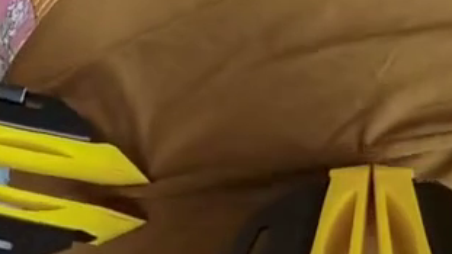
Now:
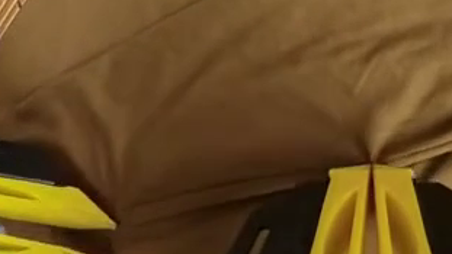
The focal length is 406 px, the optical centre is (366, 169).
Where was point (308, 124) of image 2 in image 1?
[329, 115]
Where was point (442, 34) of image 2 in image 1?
out of view
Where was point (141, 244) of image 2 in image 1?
[151, 224]
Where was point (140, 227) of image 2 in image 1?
[152, 206]
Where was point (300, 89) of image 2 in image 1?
[324, 81]
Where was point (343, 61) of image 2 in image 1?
[369, 57]
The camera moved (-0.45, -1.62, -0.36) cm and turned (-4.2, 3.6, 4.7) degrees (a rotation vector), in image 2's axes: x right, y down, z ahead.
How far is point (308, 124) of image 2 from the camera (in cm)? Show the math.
Match in image 1: (329, 115)
Lens distortion: small
Without the rotation = (329, 115) rotated by (4.2, -3.6, -4.7) degrees = (297, 88)
Parallax in y = 88 − 124 = -36 px
Pixels from centre = 88 − 169 = -81 px
Depth = (focal length × move down − pixels from centre × move ahead) ÷ parallax = (406 × (-1.62) − (-81) × (-0.36)) ÷ (-36) = (-657.72 − 29.16) ÷ (-36) = -686.88 ÷ (-36) = 19.1 cm
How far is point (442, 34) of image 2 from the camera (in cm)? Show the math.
Match in image 1: out of view, so can't triangulate
Estimated depth ≈ 18.5 cm
